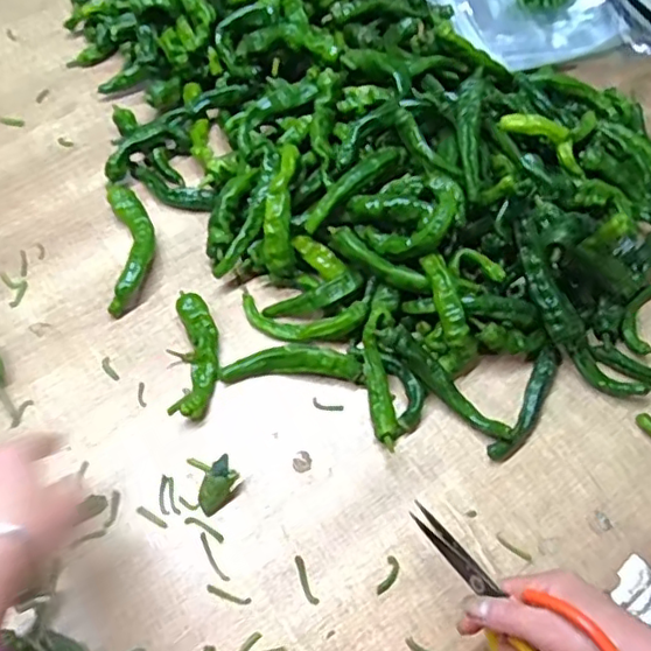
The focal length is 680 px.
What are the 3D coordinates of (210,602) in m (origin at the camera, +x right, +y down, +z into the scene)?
(-0.089, 0.214, 0.524)

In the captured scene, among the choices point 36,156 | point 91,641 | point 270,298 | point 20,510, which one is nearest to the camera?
point 20,510

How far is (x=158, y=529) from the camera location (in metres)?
0.549

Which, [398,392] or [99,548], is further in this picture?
[398,392]

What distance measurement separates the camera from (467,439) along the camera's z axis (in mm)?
589

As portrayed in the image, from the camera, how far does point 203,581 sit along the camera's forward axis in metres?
0.532

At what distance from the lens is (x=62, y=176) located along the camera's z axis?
733 mm

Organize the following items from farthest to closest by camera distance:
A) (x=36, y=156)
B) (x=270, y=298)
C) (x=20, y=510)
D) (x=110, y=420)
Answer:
1. (x=36, y=156)
2. (x=270, y=298)
3. (x=110, y=420)
4. (x=20, y=510)

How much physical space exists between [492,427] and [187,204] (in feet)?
1.241

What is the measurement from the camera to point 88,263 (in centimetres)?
67.9

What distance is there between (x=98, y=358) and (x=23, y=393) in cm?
7.0

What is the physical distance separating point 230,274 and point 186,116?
0.666 ft

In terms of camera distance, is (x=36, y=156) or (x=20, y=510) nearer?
(x=20, y=510)

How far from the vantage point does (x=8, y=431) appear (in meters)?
0.589

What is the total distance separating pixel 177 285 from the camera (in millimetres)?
665

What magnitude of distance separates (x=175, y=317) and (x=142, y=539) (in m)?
0.205

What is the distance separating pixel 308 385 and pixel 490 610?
25.4 cm

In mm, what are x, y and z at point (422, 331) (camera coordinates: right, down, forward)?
(90, 6, 626)

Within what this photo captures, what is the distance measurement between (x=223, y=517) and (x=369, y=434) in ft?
0.463

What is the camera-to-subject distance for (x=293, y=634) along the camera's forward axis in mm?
512

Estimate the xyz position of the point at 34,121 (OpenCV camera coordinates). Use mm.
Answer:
(-334, -234, 779)

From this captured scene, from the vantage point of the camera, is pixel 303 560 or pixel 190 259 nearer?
pixel 303 560

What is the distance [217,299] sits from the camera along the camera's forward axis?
656mm
